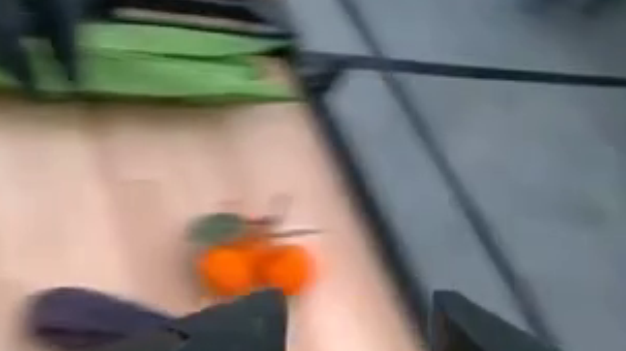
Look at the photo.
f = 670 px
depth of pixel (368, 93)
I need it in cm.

Maybe 211 cm.

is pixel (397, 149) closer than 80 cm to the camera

Nope

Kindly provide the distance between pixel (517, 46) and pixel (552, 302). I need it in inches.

Around 53 in, point to point.

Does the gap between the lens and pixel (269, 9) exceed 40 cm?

Yep

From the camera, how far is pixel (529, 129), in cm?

238 cm or so.

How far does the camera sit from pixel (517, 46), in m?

That's 2.85 m.

